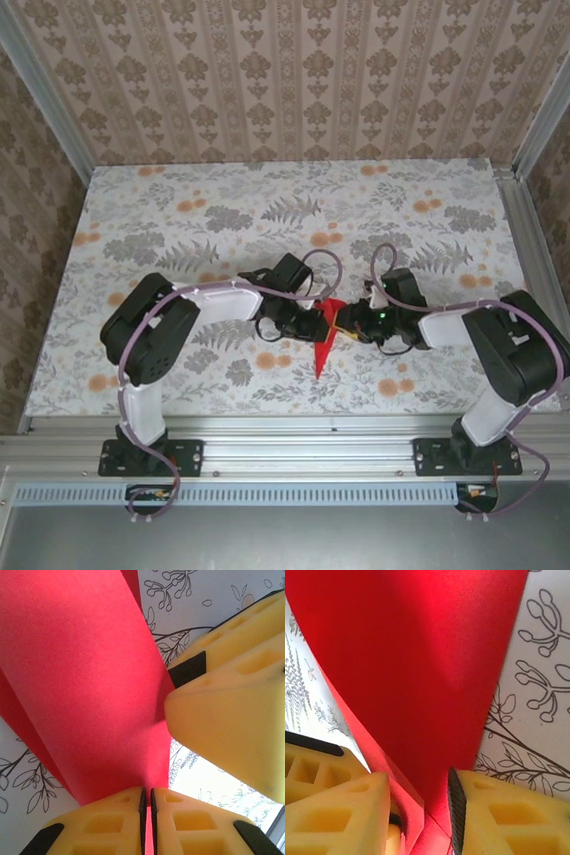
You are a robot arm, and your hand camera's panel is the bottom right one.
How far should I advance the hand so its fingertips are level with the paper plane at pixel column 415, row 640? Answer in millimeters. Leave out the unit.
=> 21
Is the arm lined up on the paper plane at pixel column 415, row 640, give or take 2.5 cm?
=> no
